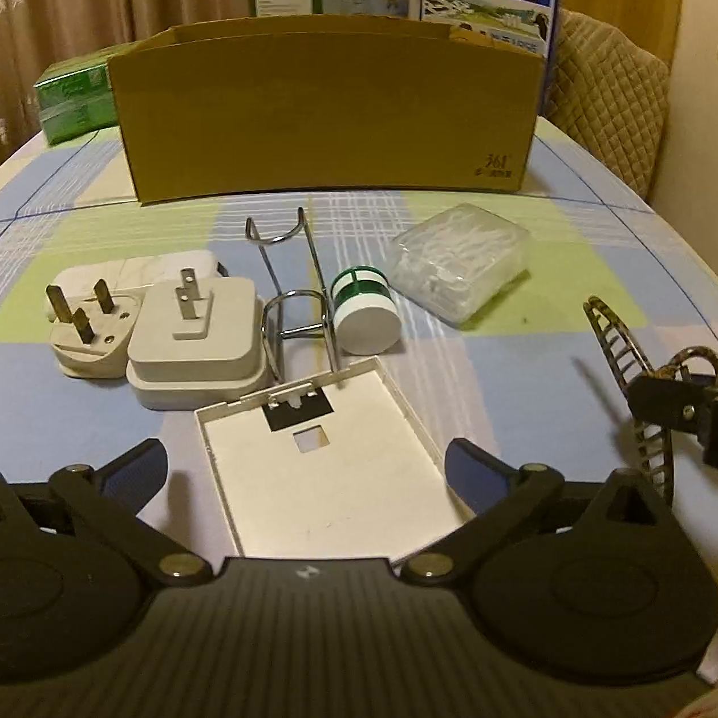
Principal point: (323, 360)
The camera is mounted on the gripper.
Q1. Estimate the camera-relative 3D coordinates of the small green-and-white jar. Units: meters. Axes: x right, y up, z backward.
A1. (0.027, 0.012, -0.190)

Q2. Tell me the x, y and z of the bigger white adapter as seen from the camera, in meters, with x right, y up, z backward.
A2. (-0.047, -0.003, -0.175)

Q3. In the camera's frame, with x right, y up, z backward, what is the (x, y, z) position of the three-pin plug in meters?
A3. (-0.105, 0.002, -0.187)

